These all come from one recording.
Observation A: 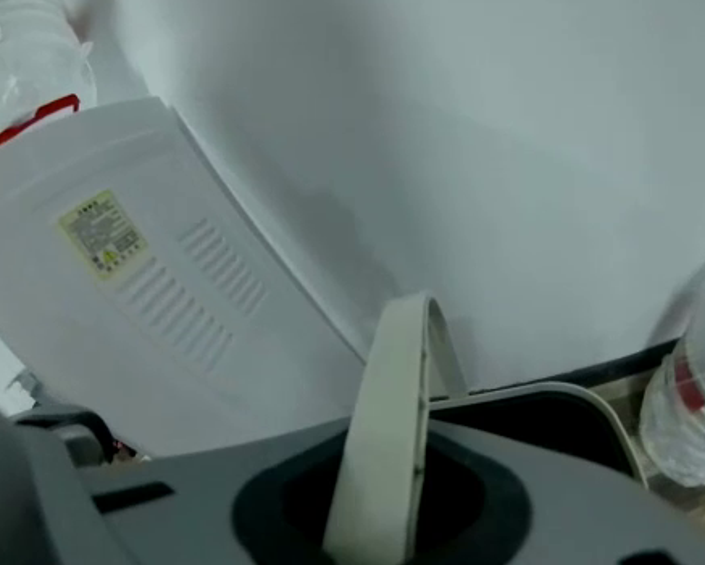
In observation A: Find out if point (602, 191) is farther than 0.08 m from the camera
Yes.
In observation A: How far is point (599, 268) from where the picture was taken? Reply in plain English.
About 0.219 m from the camera.
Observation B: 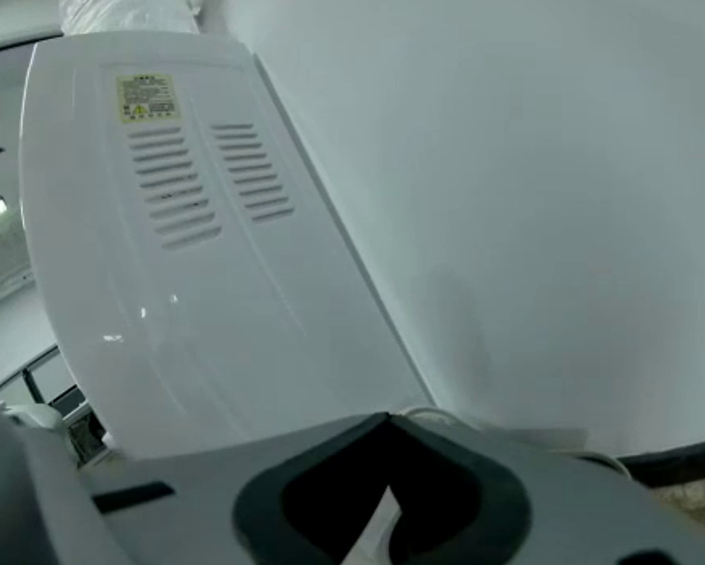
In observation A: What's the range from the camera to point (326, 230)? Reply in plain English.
0.303 m.
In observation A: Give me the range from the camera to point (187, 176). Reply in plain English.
Roughly 0.268 m.
